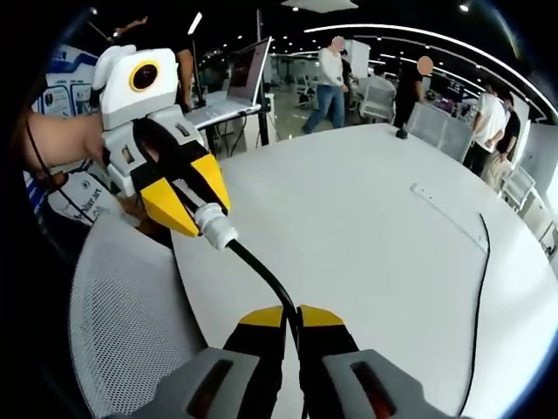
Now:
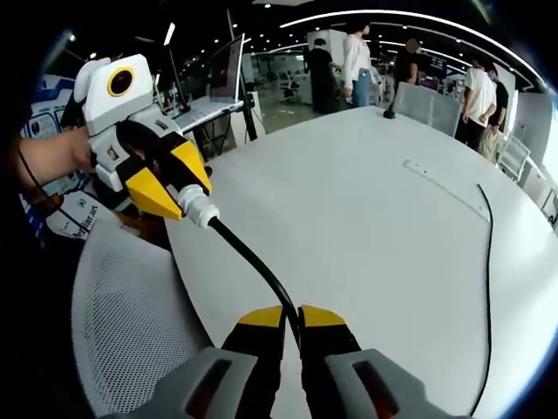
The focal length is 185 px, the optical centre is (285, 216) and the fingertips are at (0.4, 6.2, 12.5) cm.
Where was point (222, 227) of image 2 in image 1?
[239, 247]
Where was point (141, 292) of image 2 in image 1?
[140, 289]
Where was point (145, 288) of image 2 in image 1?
[144, 285]
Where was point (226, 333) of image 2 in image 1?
[228, 333]
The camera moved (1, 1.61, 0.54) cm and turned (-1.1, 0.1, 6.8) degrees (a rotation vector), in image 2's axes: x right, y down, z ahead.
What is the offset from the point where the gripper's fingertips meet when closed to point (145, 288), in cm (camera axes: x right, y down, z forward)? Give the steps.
Match in image 1: (144, 285)
Lens distortion: too large to triangulate
Depth by eye ≈ 20.5 cm
Right of the camera ≈ -21.5 cm
Down from the camera ≈ 10.9 cm
Offset = (right, down, depth) - fingertips = (-21.5, 10.9, 20.5) - (0.4, 6.2, 12.5) = (-21.9, 4.7, 8.0) cm
Would closing now pinch that exact spot? no
